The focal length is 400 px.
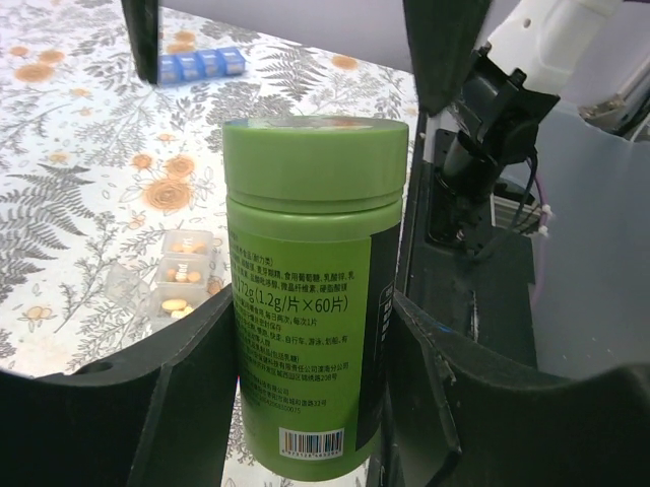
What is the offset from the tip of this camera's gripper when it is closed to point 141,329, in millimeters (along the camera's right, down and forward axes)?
(-133, 45, 155)

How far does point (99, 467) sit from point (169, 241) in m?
0.29

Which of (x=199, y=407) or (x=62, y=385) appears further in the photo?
(x=199, y=407)

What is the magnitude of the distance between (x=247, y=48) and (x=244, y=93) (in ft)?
0.40

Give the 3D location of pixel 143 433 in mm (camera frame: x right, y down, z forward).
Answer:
(-28, 30, 63)

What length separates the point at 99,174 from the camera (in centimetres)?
39.3

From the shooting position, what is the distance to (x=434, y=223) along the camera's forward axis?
419 millimetres

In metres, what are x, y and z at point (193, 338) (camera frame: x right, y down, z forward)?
(-0.029, 0.021, 0.093)

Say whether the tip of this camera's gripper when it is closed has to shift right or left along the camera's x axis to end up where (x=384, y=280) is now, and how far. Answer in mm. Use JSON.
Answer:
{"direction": "right", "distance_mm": 19}

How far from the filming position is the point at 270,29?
0.64 m

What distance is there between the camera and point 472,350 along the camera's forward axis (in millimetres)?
86

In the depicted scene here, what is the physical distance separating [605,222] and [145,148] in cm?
53.6

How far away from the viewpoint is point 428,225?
0.42 meters

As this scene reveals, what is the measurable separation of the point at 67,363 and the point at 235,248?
25.0cm

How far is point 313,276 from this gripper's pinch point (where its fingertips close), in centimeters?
5.5

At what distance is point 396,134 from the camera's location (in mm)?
92

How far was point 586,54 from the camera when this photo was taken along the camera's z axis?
586 millimetres

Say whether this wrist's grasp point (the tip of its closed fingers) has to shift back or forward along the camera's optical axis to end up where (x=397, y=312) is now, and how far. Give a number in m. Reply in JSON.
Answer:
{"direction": "back", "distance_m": 0.033}

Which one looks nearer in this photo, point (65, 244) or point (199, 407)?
point (199, 407)

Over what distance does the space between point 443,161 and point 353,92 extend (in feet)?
0.56

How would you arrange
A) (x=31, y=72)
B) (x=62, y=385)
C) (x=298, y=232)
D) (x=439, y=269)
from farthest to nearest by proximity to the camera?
(x=31, y=72), (x=439, y=269), (x=298, y=232), (x=62, y=385)

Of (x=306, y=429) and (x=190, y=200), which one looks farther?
(x=190, y=200)

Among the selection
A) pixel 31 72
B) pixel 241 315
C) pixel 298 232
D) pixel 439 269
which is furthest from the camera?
pixel 31 72

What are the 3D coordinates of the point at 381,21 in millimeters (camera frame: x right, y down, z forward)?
(100, -349, 612)

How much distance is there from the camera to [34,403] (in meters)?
0.04

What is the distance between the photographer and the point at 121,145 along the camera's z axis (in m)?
0.42

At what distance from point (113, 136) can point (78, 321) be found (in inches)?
8.71
